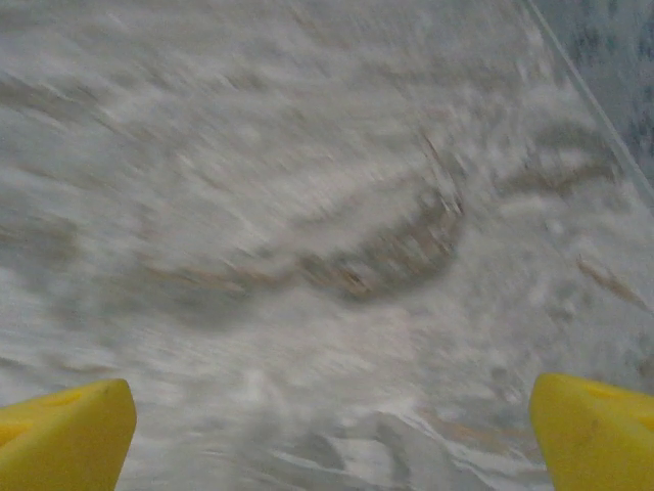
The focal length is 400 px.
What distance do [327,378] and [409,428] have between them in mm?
50

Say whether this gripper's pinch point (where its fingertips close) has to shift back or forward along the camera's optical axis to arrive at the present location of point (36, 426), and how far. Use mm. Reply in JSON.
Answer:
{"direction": "back", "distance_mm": 23}

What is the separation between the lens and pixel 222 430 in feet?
0.682

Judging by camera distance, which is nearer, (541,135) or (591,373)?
(591,373)

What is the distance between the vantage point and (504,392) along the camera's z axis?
220 millimetres

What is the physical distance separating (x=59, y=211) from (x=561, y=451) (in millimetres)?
297

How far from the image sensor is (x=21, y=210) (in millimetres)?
262

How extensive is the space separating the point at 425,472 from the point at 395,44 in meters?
0.323

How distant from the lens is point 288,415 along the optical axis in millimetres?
212

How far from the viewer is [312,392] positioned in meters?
0.217

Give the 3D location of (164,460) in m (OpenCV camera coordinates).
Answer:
(-0.083, 0.109, 0.201)

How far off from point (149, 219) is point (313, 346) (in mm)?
136

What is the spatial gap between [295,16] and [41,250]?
27.9 centimetres

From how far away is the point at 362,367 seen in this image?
224 mm

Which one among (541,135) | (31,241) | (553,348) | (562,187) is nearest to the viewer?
(553,348)

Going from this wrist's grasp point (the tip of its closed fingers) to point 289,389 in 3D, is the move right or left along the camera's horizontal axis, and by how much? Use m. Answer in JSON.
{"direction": "left", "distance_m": 0.022}

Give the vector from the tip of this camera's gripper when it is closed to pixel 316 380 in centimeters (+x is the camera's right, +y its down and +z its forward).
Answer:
(-0.8, 3.9, 12.7)

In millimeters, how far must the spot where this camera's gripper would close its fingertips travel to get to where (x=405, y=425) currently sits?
138

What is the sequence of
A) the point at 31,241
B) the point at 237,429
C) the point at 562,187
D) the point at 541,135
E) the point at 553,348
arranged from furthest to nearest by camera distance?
the point at 541,135, the point at 562,187, the point at 31,241, the point at 553,348, the point at 237,429

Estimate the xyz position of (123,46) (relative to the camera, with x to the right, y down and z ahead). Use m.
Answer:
(-0.173, -0.168, 0.333)

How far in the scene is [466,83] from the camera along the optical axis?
1.066ft

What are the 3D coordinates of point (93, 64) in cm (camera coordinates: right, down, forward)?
(-19.2, -14.8, 32.3)

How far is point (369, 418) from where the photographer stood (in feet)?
0.696

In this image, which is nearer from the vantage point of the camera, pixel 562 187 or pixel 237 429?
pixel 237 429

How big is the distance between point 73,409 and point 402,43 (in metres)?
0.358

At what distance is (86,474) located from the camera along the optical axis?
0.255 ft

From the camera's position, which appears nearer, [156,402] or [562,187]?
[156,402]
